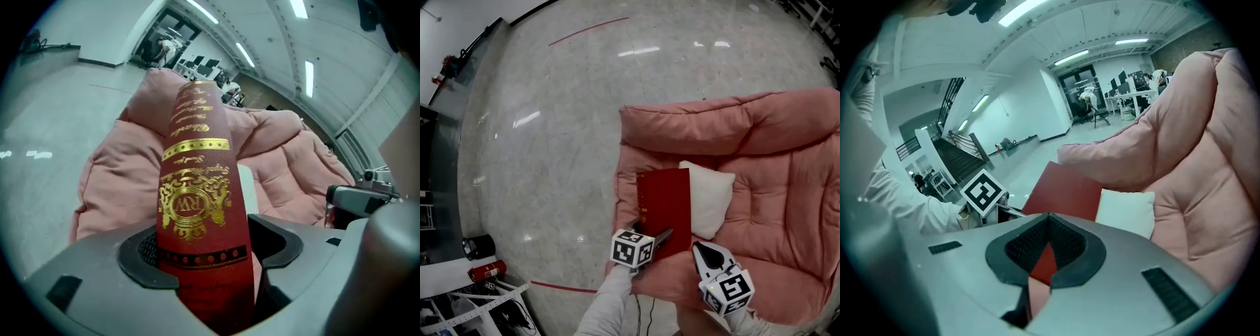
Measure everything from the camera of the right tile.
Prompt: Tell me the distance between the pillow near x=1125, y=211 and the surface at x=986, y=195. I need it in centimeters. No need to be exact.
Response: 30 cm.

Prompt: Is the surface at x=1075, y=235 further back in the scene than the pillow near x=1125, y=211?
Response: No.

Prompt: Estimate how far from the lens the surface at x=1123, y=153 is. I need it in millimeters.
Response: 261 mm.

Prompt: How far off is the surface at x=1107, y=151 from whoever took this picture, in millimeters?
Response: 296 mm.

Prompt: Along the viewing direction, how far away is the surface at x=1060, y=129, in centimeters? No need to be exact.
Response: 307 cm.

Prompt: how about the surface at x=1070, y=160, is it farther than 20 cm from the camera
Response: Yes.

